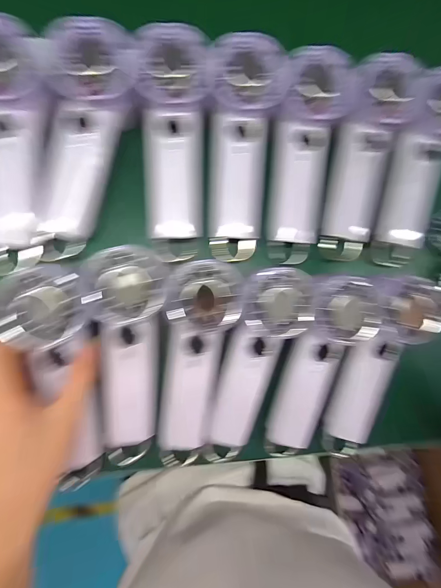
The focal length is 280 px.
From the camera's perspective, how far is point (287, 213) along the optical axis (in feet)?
0.961

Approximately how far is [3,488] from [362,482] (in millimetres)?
1095

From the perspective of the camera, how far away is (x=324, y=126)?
27.1 centimetres

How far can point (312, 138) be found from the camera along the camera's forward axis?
0.275m

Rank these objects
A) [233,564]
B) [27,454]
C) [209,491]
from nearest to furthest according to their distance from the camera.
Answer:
[27,454] < [233,564] < [209,491]

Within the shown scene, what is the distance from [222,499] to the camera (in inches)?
12.94

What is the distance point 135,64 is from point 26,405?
0.285 meters

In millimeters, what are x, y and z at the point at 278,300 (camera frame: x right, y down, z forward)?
(49, 6, 240)

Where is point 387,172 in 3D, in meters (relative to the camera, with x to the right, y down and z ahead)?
(0.178, -0.129, 0.299)

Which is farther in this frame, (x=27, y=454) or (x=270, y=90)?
(x=270, y=90)

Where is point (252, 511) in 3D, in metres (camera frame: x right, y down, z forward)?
(0.036, 0.242, 0.312)

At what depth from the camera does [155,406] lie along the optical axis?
26.4cm

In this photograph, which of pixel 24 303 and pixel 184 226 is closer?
pixel 24 303

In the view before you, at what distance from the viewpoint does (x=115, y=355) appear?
0.245 metres

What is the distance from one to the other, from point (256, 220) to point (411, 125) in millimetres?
186

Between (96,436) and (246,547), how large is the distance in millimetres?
177

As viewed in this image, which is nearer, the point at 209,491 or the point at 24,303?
the point at 24,303

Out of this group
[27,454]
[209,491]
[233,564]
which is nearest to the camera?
[27,454]

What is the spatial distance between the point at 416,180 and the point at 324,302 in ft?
0.606

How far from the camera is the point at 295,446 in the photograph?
28.2cm

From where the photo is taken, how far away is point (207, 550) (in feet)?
0.880

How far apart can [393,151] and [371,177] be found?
33 mm

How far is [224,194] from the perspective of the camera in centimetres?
28.0
